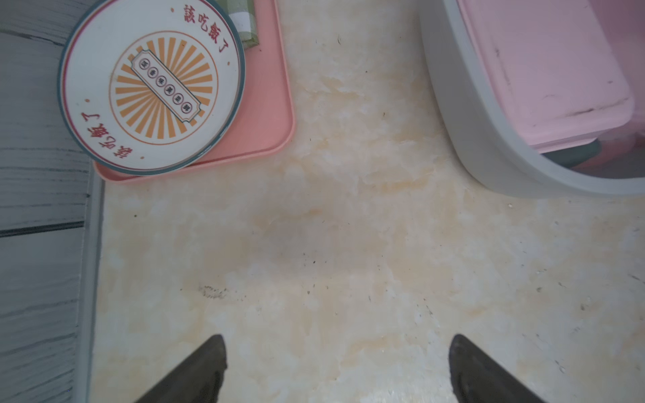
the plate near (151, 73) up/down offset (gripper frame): up by 10.4cm
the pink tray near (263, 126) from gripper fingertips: 22.4cm
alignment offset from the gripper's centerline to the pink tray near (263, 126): left by 7.4cm, up by 5.3cm
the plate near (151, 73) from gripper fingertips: 32.5cm
